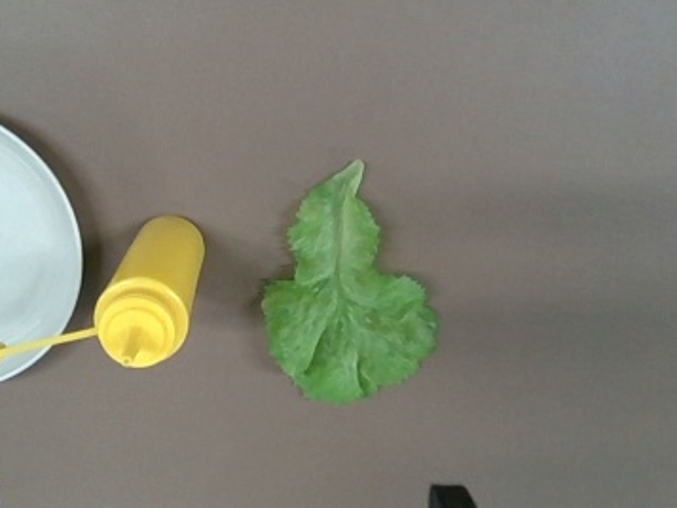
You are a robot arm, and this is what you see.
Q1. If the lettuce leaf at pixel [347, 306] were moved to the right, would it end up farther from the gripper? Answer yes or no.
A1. yes

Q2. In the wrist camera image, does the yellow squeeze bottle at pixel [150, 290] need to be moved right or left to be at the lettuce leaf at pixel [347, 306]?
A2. right

